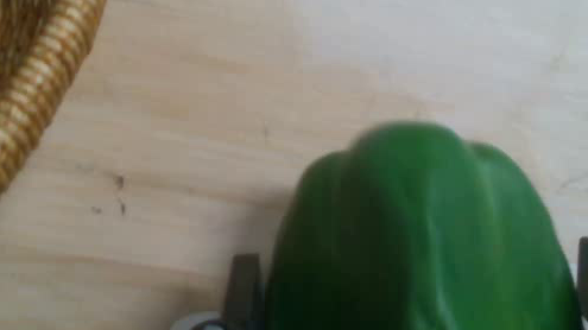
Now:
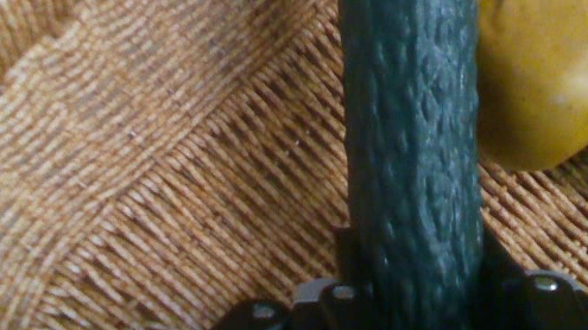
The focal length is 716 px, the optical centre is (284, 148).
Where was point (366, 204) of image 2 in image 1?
out of view
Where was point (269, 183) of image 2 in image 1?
out of view
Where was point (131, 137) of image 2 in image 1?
out of view
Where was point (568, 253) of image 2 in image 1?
out of view
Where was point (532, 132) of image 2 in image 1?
out of view
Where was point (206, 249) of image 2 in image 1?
out of view
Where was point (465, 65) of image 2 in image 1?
out of view
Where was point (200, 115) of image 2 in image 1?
out of view
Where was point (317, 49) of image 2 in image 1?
out of view
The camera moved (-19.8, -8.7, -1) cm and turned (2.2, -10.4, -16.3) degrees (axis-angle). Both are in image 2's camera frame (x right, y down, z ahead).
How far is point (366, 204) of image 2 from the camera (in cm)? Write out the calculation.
Match in image 1: out of view, so can't triangulate
Depth: about 15.7 cm
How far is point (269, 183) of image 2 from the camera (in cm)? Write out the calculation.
Match in image 1: out of view, so can't triangulate
Depth: about 23.8 cm
